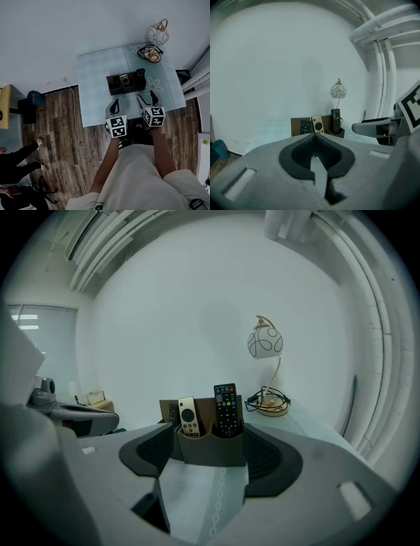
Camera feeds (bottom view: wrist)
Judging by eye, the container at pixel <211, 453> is 19.8 cm from the camera.
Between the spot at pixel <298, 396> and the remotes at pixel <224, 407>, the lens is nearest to the remotes at pixel <224, 407>.
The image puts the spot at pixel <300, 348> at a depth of 45.8 cm.
